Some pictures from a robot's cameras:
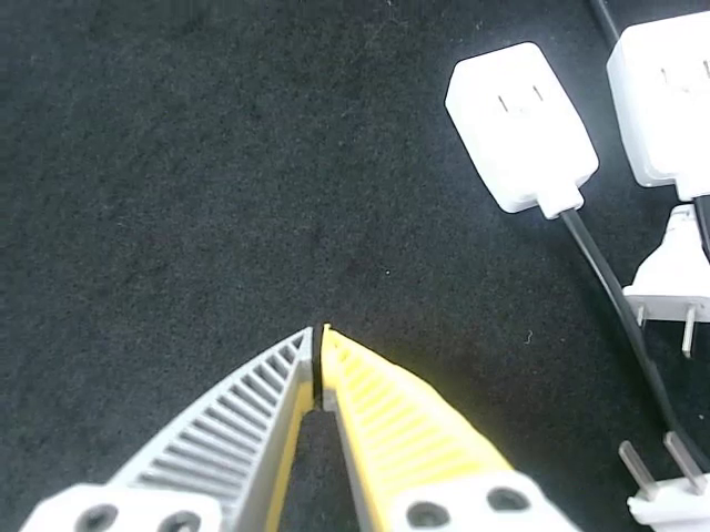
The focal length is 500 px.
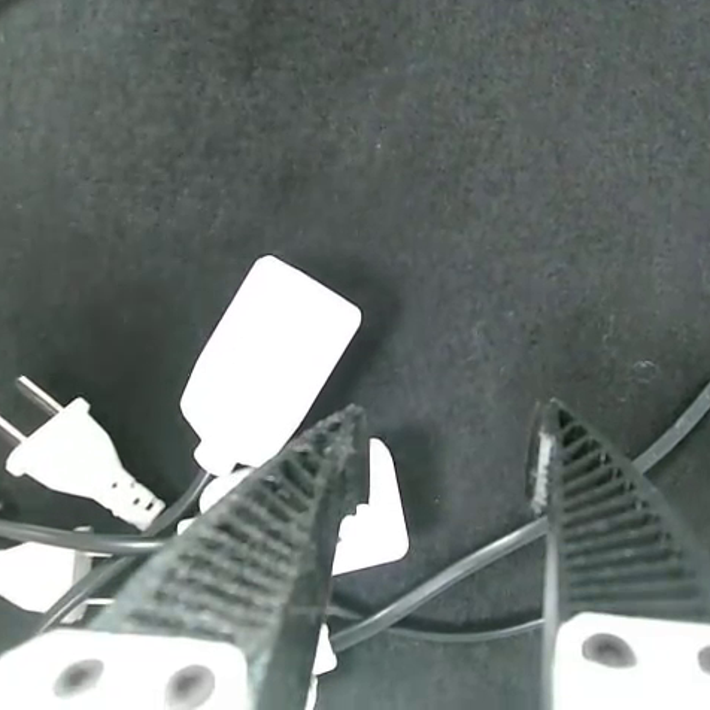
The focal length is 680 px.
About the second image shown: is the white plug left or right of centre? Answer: Left
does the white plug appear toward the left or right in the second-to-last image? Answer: Right
